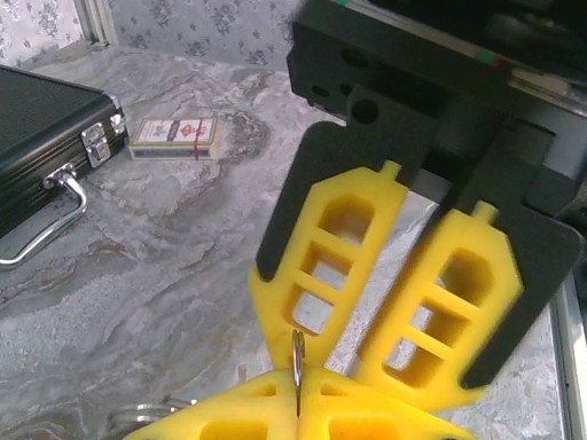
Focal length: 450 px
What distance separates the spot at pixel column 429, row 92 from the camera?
Close to 9.8 centimeters.
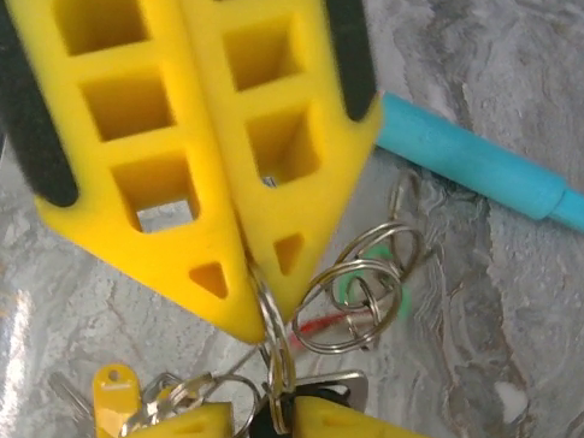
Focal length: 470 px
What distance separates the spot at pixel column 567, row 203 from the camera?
Close to 31.4 centimeters.
